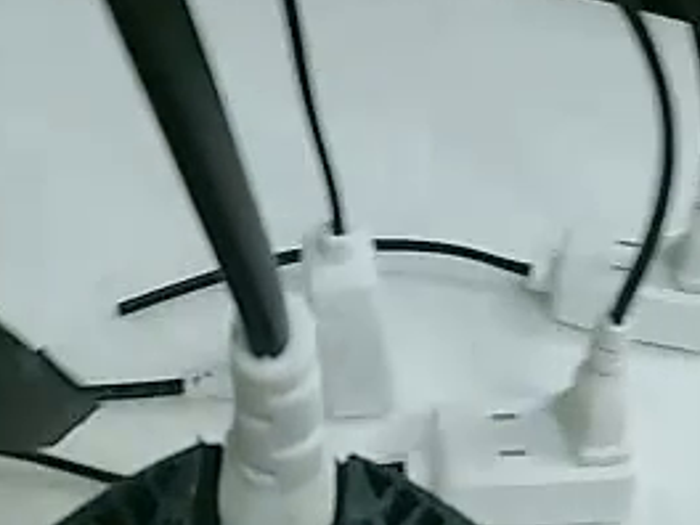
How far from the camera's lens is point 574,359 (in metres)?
0.34

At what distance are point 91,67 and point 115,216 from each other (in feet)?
0.32

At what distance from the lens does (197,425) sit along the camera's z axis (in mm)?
326

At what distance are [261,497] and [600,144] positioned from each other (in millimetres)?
324

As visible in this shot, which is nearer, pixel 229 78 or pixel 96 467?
pixel 96 467

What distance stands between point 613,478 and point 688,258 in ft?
0.25

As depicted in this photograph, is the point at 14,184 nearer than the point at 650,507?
No

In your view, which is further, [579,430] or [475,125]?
[475,125]

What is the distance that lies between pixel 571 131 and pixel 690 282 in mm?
102

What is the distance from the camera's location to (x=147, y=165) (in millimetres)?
418

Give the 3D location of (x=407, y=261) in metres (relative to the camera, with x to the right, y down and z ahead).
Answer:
(0.018, 0.000, 0.378)

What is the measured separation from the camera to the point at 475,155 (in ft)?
1.38

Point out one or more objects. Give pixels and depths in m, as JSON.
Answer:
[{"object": "upright white plug", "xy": [269, 412], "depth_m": 0.114}]

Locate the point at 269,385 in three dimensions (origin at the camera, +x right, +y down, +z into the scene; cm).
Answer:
(-0.8, 1.1, 11.2)

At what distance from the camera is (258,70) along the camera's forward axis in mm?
465

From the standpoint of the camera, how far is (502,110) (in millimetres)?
442

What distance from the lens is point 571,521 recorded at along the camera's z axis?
0.30 meters

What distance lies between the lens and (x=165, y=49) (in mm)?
85
